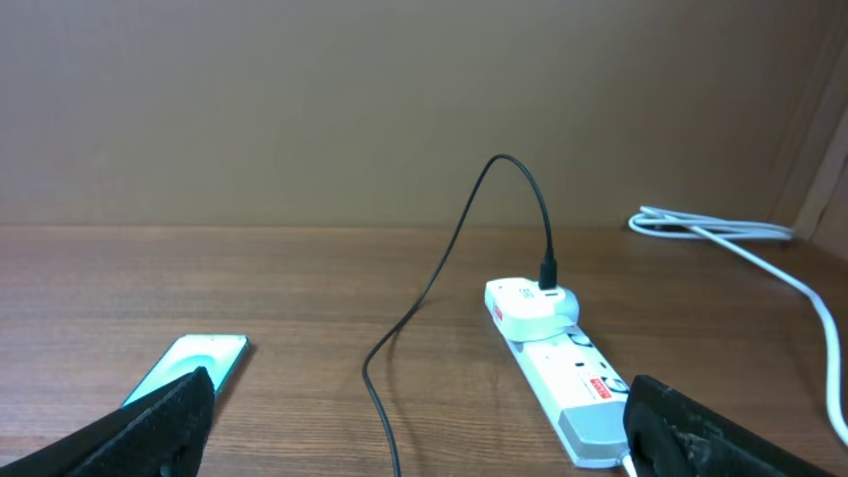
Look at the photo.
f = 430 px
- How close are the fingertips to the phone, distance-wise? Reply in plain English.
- From the end effector fingertips to the phone it is 34.0 centimeters.
